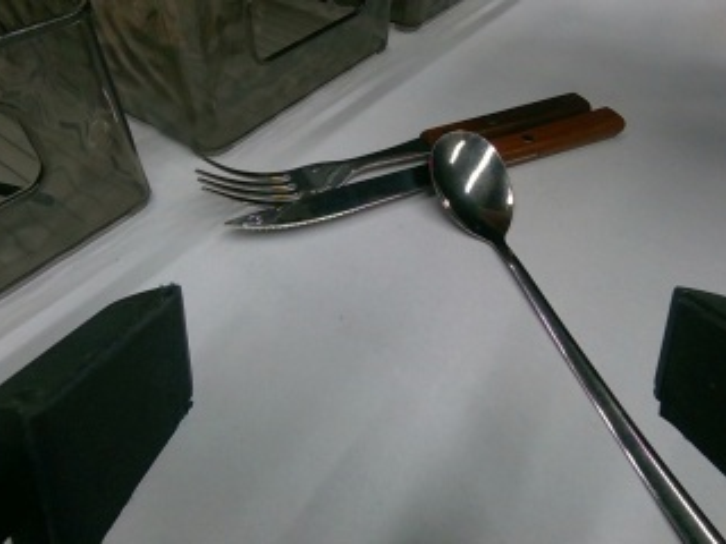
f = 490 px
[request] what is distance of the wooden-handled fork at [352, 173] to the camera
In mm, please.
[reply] around 219 mm
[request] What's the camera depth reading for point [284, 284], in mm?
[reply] around 182 mm
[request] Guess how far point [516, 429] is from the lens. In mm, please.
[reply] around 150 mm
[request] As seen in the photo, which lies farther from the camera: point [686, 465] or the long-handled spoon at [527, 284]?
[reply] the long-handled spoon at [527, 284]
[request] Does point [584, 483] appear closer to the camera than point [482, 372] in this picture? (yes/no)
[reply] yes
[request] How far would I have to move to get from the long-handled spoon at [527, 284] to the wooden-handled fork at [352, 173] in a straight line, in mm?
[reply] around 89 mm
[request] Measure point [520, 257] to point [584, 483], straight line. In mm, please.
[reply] around 88 mm
